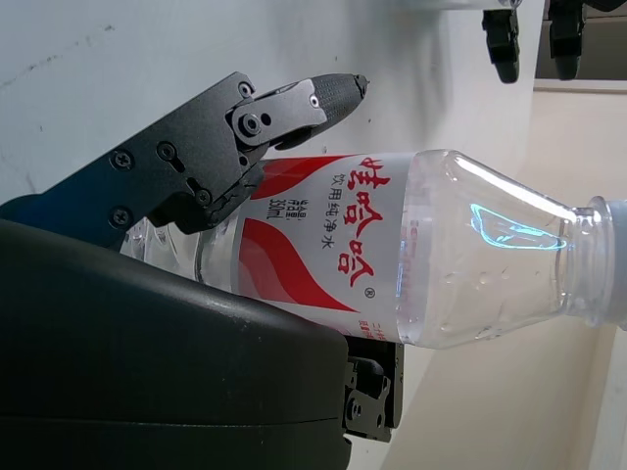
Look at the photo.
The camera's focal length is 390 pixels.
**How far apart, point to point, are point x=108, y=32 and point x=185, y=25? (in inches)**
1.3 inches.

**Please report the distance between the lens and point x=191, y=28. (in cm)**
16.0 centimetres.

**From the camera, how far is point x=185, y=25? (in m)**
0.158 metres.

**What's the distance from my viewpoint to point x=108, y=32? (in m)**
0.135 metres.

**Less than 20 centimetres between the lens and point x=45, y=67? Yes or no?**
Yes.

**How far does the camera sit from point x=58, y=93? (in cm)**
12.6 centimetres.

